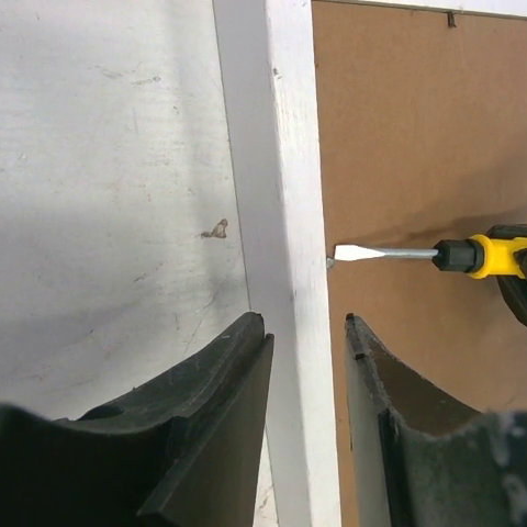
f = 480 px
<question>Compute the lateral displacement of the yellow handle @ (502, 266) from the center of the fingertips. In m, please. Digits only. Count left as positive.</question>
<answer>-0.085</answer>
<question>How far must I push the gripper forward so the fingertips line up with the yellow handle @ (502, 266)? In m, please. Digits only.</question>
<answer>0.053</answer>
